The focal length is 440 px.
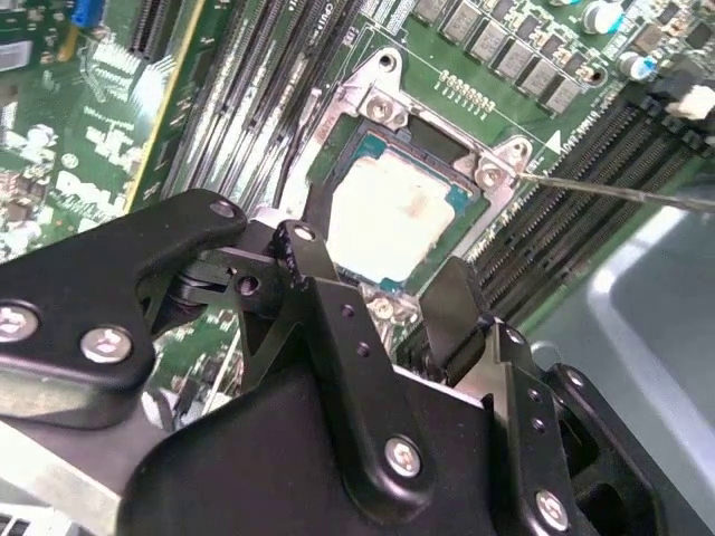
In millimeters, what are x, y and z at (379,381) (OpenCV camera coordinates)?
(4, 20, 75)

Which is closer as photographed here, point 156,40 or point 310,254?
point 310,254

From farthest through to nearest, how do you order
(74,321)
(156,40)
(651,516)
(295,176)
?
(295,176), (156,40), (651,516), (74,321)

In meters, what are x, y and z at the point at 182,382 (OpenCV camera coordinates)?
(-0.089, 0.060, 0.225)

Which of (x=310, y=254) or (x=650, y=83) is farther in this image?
(x=650, y=83)

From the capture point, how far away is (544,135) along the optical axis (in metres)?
0.156

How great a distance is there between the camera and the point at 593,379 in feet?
0.541

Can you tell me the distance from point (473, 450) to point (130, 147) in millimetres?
151

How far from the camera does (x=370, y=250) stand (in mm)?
173

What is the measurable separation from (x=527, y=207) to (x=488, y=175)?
2.3 cm

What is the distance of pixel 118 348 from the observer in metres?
0.062

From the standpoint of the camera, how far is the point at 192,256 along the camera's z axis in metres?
0.094

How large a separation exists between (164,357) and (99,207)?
82mm

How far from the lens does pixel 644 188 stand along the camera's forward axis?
0.163m

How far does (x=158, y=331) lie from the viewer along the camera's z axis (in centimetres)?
9.5

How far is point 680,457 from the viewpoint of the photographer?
0.128 metres

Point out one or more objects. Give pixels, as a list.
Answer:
- thin wire lever [626, 192]

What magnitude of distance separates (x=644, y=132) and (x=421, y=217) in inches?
3.20
